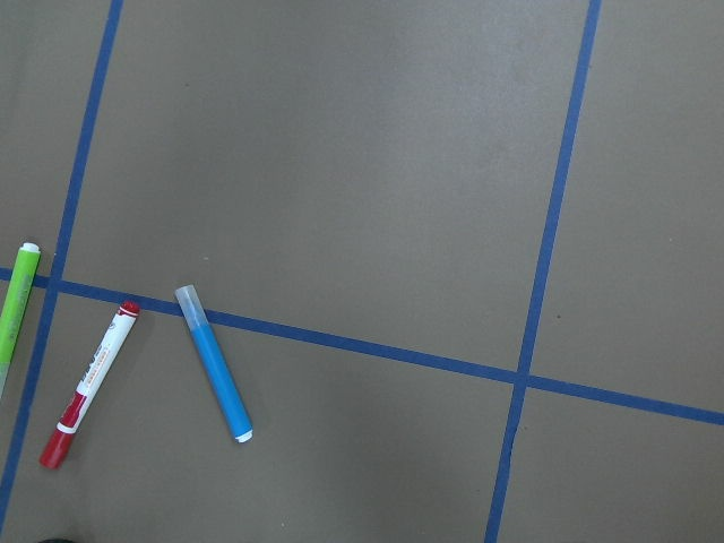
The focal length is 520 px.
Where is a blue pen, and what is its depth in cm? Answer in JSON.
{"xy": [222, 381], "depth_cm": 41.8}
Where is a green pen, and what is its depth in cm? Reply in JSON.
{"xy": [28, 255], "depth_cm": 42.4}
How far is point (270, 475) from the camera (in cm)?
42.6
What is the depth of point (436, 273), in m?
0.437
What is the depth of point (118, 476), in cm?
42.5
